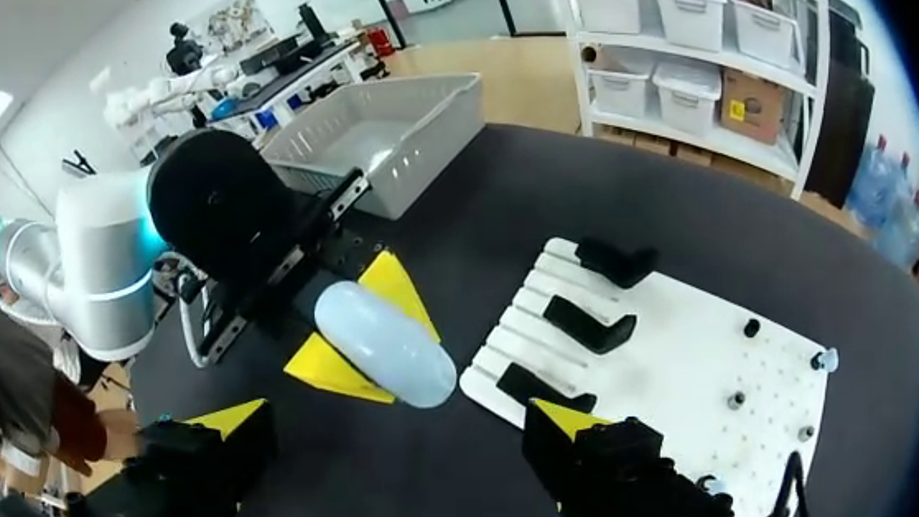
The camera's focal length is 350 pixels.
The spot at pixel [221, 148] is 0.214 m above the tabletop.
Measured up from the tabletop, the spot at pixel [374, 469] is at 0.000 m.
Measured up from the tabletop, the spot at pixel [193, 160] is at 0.220 m.
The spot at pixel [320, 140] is 0.018 m above the tabletop.
